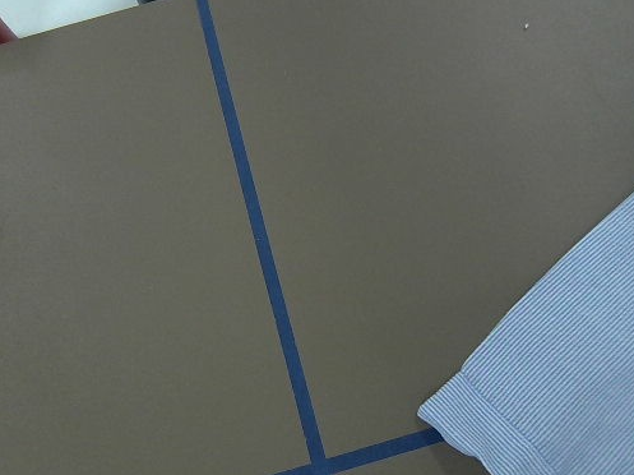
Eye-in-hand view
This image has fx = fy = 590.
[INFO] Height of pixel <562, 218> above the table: 0.0 centimeters
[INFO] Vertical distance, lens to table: 41.7 centimeters
